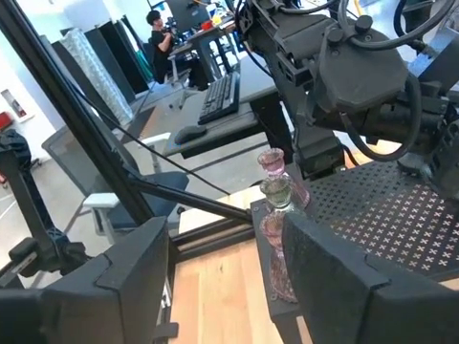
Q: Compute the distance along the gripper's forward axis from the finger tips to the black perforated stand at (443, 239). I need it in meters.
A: That'd be 0.188 meters.
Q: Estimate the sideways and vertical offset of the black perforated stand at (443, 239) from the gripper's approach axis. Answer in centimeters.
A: Go 25.2 centimeters to the right and 12.6 centimeters down.
